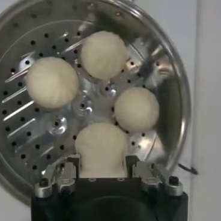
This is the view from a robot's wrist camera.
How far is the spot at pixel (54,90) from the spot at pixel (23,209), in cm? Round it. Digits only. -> 30
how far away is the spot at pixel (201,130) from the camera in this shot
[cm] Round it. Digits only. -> 57
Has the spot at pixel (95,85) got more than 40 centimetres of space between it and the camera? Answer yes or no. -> No.
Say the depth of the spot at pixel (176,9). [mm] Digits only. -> 601
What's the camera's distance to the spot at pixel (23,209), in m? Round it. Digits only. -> 0.40
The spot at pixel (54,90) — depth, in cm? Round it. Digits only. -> 26
